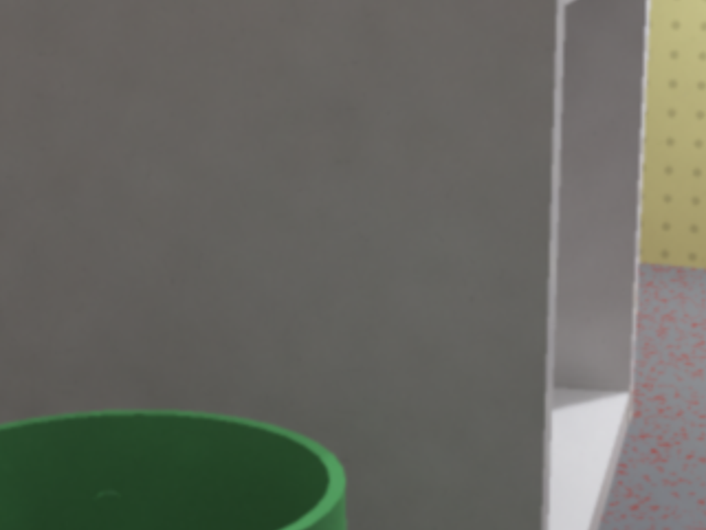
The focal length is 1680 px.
Question: does the surface at (x=291, y=205) exceed 70 cm in distance from the camera
Answer: No

Question: Determine whether the surface at (x=210, y=352) is positioned at a distance of less than 80 cm from the camera.
Answer: Yes

Question: Estimate depth: the surface at (x=289, y=60). A rough figure will do.
Answer: About 42 cm from the camera.

Question: Range to the surface at (x=423, y=418)? A rough figure will do.
Answer: 43 cm.

